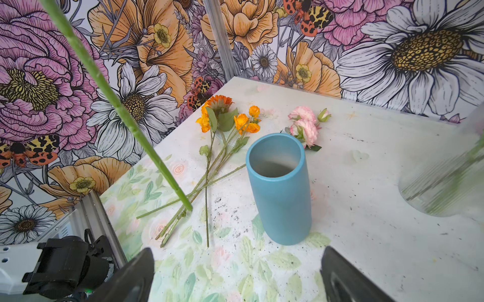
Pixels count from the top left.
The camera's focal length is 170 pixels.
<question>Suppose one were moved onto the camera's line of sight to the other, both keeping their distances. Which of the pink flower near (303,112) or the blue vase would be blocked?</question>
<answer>the pink flower</answer>
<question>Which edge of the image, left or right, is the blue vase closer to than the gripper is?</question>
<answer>right</answer>
